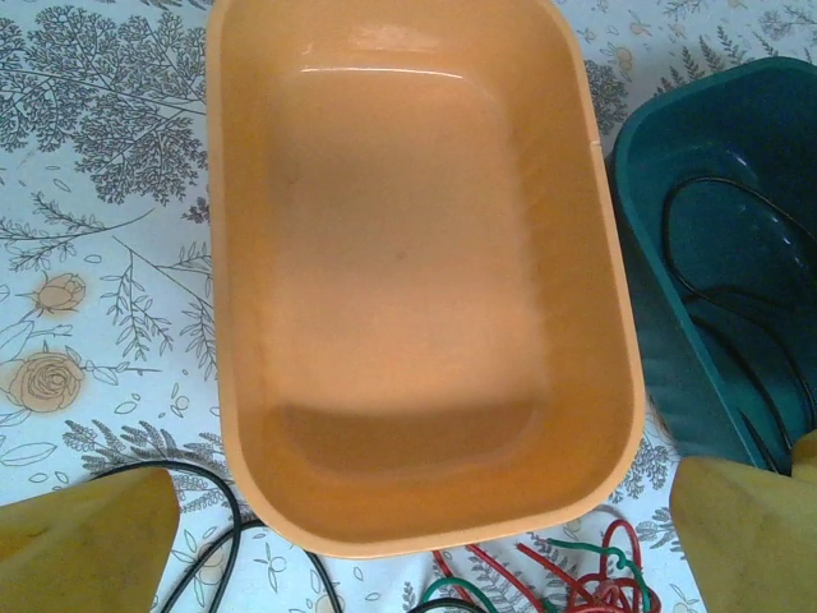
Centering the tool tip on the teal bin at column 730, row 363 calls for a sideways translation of 18.1 centimetres right.
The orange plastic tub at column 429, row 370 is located 15.4 centimetres from the end effector's fingertips.
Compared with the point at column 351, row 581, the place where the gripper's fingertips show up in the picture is higher.
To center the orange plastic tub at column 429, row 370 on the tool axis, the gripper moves 0.6 centimetres right and 6.5 centimetres down.
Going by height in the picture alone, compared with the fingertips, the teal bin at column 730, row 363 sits higher.
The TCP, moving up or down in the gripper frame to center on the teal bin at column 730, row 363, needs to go 8.1 centimetres down.
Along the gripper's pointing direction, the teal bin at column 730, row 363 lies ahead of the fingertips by 17.3 centimetres.
